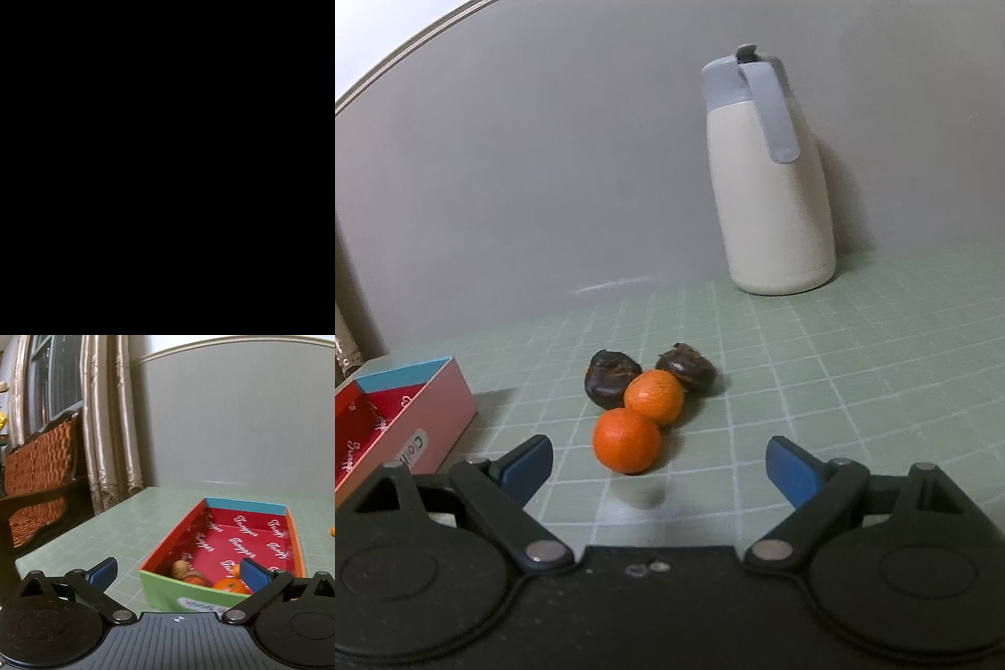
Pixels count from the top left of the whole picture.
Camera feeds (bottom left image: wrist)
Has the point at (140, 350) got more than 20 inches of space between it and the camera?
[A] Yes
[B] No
[A]

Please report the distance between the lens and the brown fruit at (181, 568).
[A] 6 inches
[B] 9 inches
[B]

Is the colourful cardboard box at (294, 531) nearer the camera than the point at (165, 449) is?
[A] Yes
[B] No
[A]

